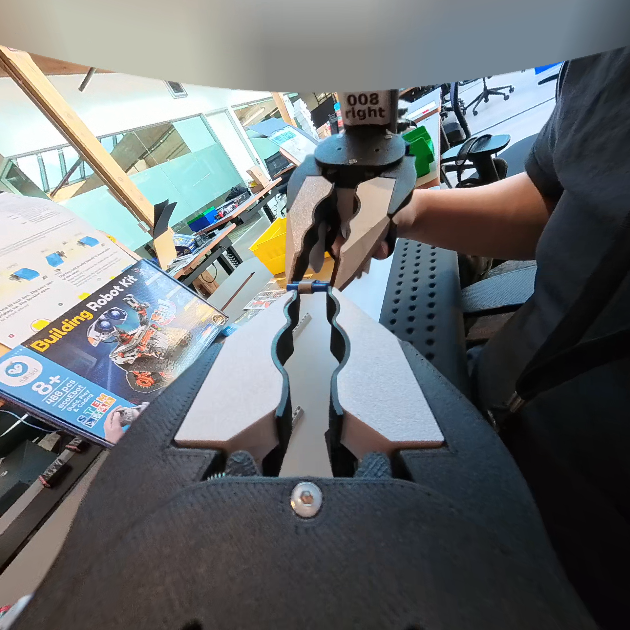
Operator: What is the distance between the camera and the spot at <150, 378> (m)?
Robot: About 0.472m
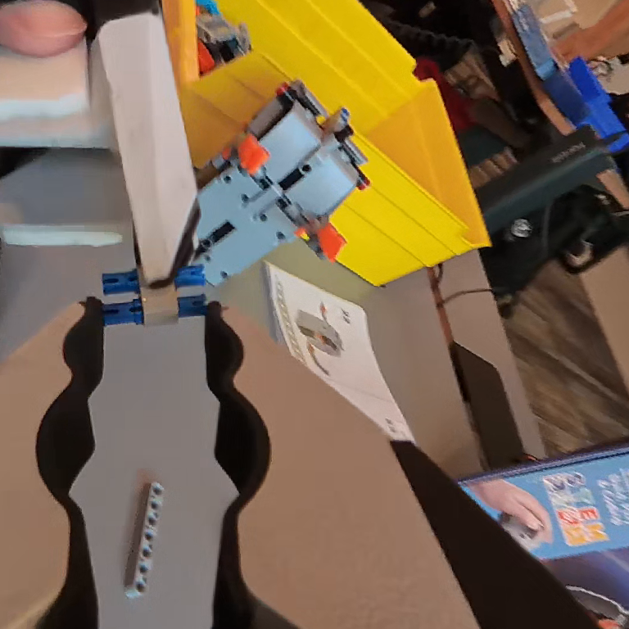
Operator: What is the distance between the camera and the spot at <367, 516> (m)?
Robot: About 0.084m
